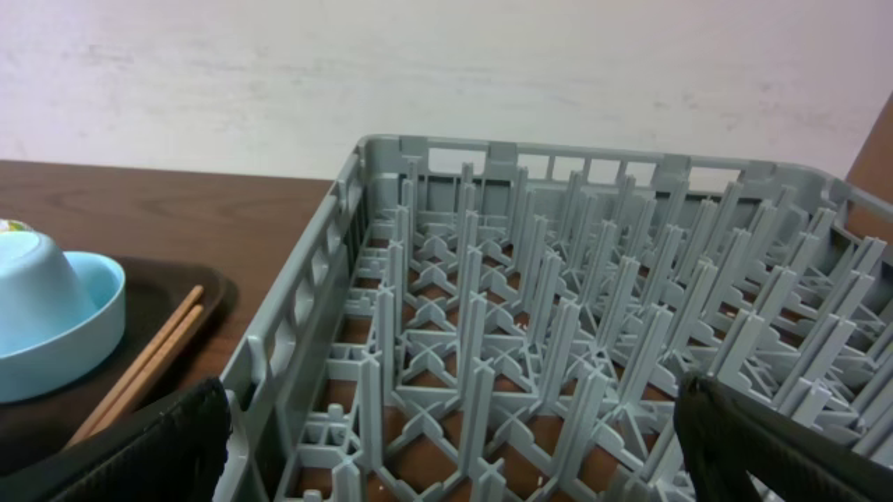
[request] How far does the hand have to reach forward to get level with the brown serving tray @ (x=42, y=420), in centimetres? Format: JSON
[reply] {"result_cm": 13.0}
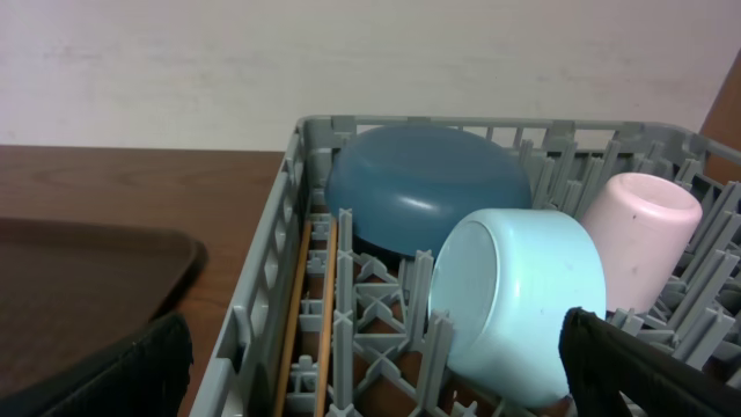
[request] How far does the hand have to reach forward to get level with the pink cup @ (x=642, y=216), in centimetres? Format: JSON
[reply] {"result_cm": 14.6}
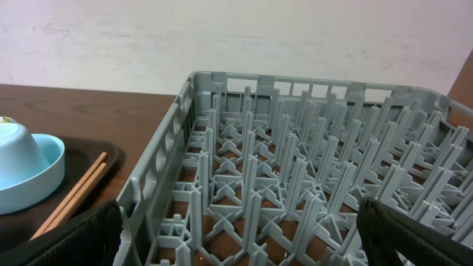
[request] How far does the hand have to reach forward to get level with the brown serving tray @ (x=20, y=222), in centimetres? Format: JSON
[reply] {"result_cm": 12.9}
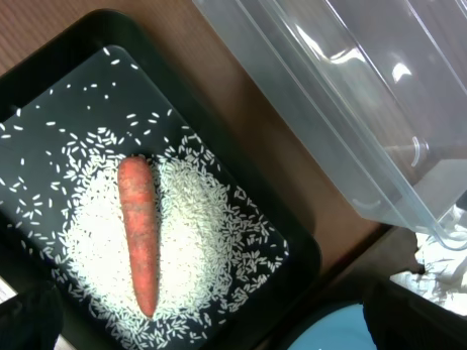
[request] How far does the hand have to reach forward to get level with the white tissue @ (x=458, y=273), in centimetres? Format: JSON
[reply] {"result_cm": 18.9}
